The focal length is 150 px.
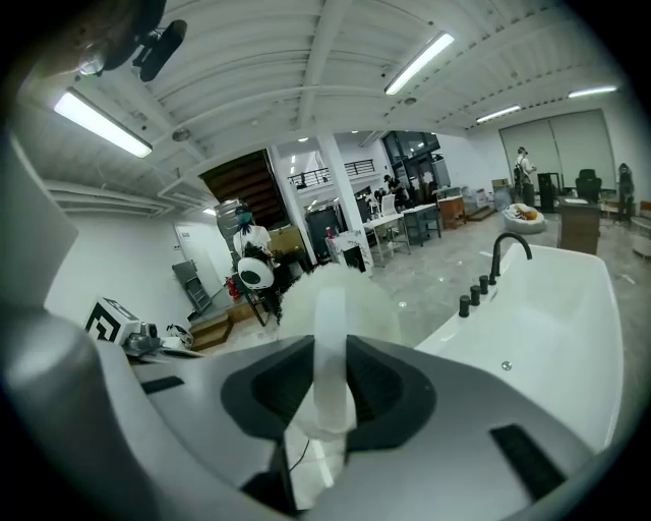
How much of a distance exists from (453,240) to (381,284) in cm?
192.8

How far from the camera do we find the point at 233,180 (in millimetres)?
2605

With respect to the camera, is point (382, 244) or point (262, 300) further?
point (382, 244)

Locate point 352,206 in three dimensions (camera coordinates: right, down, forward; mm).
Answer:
(390, -977, 2563)

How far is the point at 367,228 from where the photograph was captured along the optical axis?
2.68 m

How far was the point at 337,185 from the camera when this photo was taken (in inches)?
99.87

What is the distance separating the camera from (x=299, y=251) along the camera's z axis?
199.0 centimetres

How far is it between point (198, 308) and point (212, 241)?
2.74 m

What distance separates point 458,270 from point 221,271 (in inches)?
231.22

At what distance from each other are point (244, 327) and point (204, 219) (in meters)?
4.20

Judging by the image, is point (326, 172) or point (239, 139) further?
point (326, 172)

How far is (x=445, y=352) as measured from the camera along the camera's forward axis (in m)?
0.43

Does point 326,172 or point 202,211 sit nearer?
point 202,211

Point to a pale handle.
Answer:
(333, 350)

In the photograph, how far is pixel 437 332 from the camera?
507mm

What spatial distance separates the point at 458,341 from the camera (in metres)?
0.44

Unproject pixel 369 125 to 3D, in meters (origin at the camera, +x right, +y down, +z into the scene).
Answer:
(0.816, -2.811, 2.494)

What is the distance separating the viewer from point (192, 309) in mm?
2418
